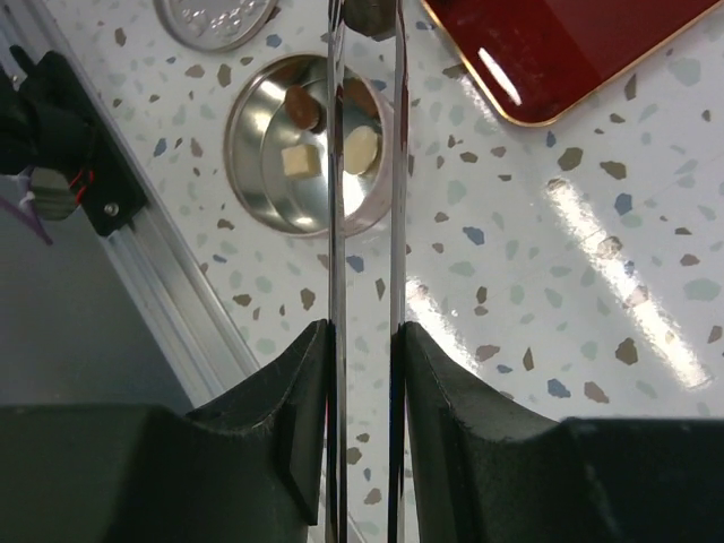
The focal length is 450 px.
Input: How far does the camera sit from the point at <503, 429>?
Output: 4.1 centimeters
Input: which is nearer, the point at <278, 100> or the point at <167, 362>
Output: The point at <278, 100>
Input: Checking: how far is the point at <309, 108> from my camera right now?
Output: 35.9 centimeters
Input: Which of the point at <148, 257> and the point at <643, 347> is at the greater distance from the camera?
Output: The point at <148, 257>
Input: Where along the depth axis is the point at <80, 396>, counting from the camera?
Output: 50.0 centimeters
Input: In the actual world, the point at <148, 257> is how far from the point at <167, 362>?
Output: 11.0 centimeters
